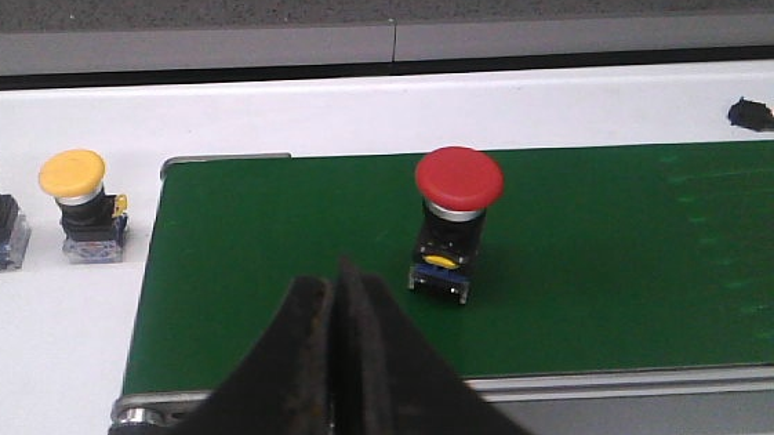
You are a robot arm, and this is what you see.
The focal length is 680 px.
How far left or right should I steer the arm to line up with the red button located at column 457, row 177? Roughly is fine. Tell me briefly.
6 centimeters to the right.

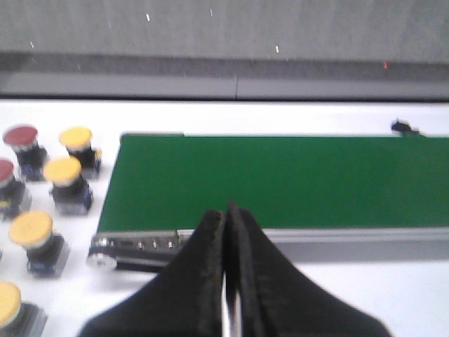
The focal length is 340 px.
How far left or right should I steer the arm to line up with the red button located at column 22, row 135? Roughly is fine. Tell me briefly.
24 centimeters to the left.

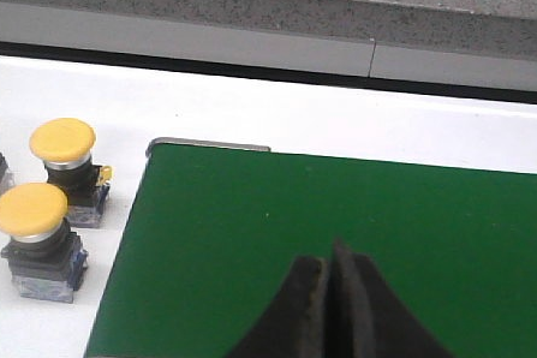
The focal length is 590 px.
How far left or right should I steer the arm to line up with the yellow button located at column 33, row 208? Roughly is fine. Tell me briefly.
16 centimeters to the left.

